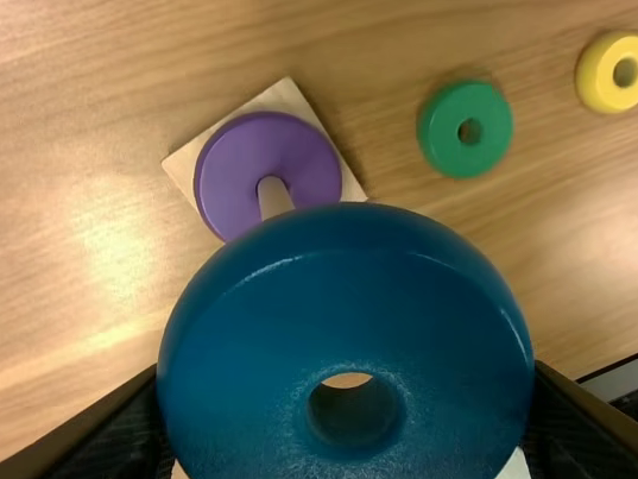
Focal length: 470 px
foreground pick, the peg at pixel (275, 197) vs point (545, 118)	the peg at pixel (275, 197)
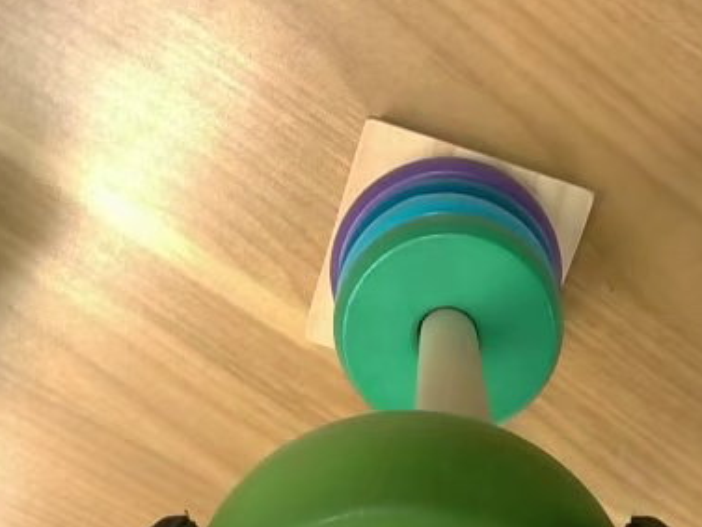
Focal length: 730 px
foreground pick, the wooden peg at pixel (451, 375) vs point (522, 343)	the wooden peg at pixel (451, 375)
